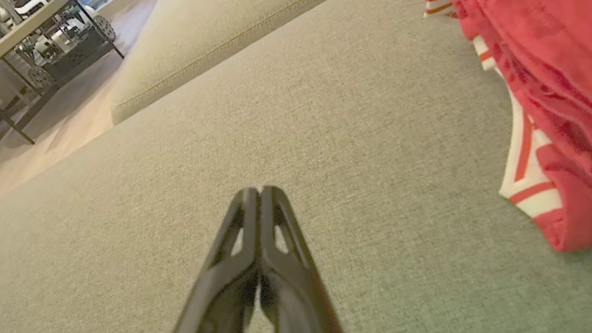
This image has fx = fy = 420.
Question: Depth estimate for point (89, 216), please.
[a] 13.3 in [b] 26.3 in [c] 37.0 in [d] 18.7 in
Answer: a

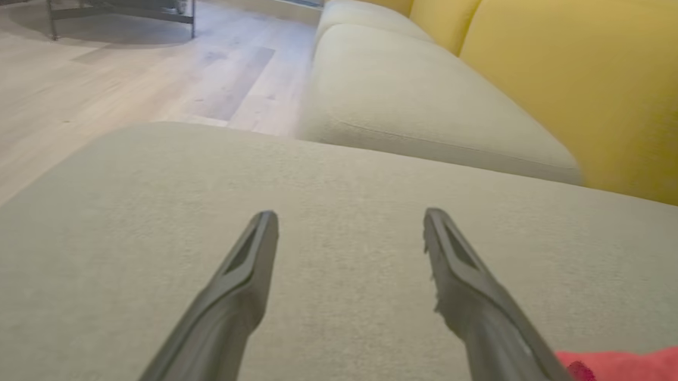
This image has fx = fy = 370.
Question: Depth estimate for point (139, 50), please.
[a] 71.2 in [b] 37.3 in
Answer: a

